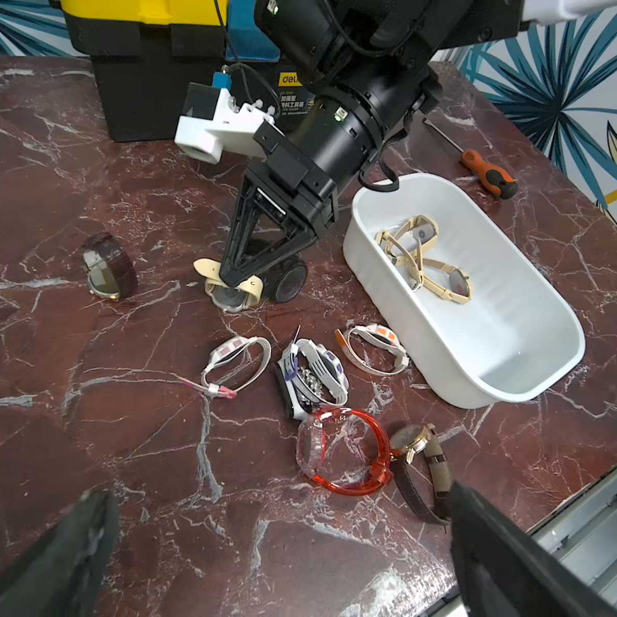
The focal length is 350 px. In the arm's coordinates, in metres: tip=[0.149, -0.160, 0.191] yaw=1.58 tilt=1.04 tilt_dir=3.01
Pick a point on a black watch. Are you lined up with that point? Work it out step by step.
Black watch: at (287, 282)
Spot straight below the gripper: (221, 524)
Offset right in the image ≈ 0.046 m
Offset up in the image ≈ 0.192 m
Image right, in the arm's axes = (cos(yaw), sin(yaw)) = (cos(1.58), sin(1.58)) = (-0.009, 1.000)
Image up, in the arm's axes = (-sin(yaw), cos(yaw)) = (-1.000, -0.009)
Move = offset right × image right + offset up × image up = 0.046 × (-0.009, 1.000) + 0.192 × (-1.000, -0.009) = (-0.192, 0.044) m
Goal = tip + move = (0.149, -0.160) + (-0.192, 0.044) = (-0.043, -0.116) m
Distance to move = √((-0.192)² + 0.044²) = 0.197 m
Lined up (within 0.02 m)? 0.197 ≥ 0.02, so no
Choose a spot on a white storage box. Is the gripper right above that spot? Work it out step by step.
White storage box: at (429, 347)
Spot straight below the gripper: (221, 524)
Offset right in the image ≈ 0.175 m
Offset up in the image ≈ 0.129 m
Image right, in the arm's axes = (cos(yaw), sin(yaw)) = (cos(1.58), sin(1.58)) = (-0.009, 1.000)
Image up, in the arm's axes = (-sin(yaw), cos(yaw)) = (-1.000, -0.009)
Move = offset right × image right + offset up × image up = 0.175 × (-0.009, 1.000) + 0.129 × (-1.000, -0.009) = (-0.131, 0.174) m
Goal = tip + move = (0.149, -0.160) + (-0.131, 0.174) = (0.018, 0.014) m
Distance to move = √((-0.131)² + 0.174²) = 0.218 m
Lined up (within 0.02 m)? 0.218 ≥ 0.02, so no
